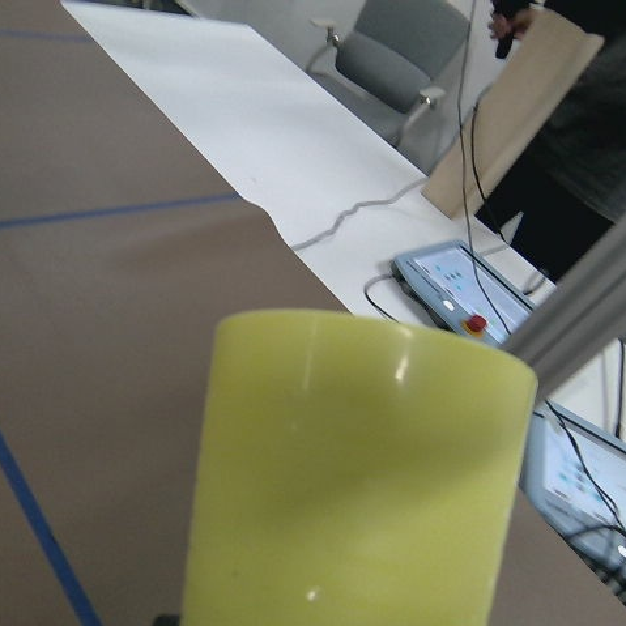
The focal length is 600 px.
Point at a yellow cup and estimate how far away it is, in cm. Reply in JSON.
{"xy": [362, 438], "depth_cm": 11.3}
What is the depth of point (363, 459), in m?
0.11
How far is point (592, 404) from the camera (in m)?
0.94
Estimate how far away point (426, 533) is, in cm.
11.4
